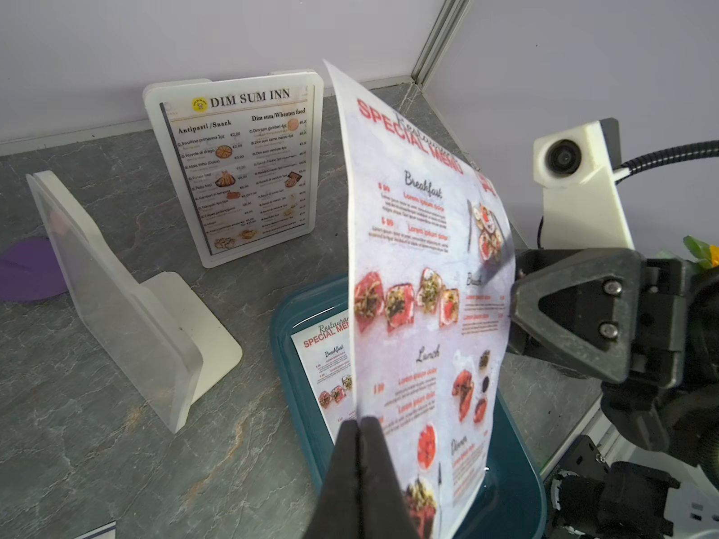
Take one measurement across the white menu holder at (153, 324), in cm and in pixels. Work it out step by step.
Physical size ≈ 25.6 cm
Edge pixels: (27, 175), (206, 390)
Size in pixels = √((206 - 27)² + (390 - 175)²) = 280 px
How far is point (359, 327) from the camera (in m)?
0.094
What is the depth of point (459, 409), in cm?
14.3
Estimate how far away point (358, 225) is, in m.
0.093
